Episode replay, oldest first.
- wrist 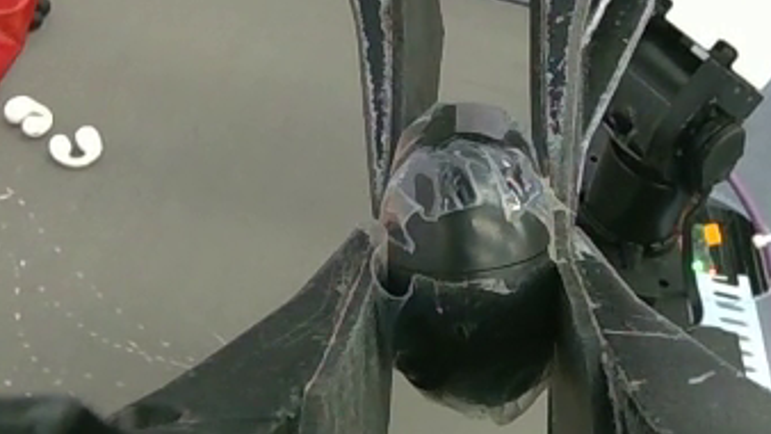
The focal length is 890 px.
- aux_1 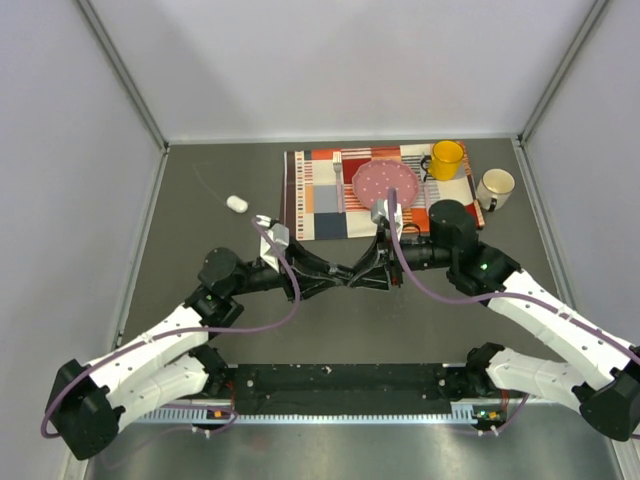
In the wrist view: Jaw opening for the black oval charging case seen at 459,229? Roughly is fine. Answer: About 2 centimetres.
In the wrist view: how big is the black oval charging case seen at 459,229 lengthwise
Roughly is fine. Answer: About 4 centimetres.
